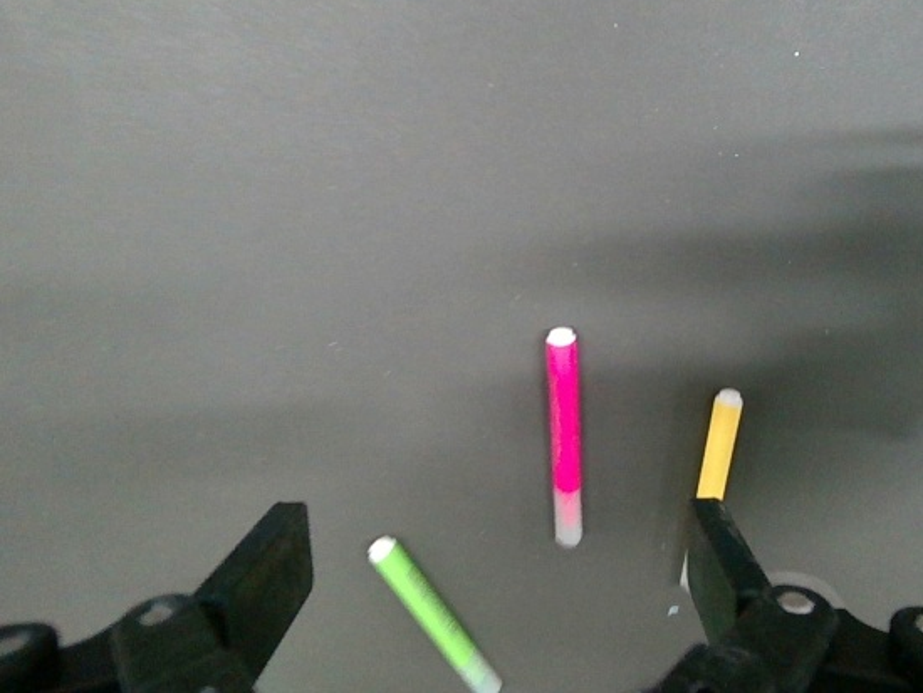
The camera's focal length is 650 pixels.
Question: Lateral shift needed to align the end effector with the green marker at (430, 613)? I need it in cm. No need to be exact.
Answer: left by 6 cm

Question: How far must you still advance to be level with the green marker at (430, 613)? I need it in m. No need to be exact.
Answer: ~0.21 m

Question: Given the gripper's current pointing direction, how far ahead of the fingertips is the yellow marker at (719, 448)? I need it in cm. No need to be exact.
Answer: ~20 cm

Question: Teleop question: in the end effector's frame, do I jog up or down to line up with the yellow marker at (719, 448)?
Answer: down

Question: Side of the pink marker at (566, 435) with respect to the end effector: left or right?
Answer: right

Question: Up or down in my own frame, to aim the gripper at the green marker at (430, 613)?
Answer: down

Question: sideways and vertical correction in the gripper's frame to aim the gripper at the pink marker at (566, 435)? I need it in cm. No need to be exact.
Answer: right by 2 cm; down by 3 cm

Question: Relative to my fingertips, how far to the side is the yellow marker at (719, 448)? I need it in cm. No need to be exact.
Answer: right by 11 cm

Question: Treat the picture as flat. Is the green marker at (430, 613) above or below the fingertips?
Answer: below

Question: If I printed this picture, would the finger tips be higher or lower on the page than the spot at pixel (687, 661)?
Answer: higher

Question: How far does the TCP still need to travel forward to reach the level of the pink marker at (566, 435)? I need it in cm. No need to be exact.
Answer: ~20 cm

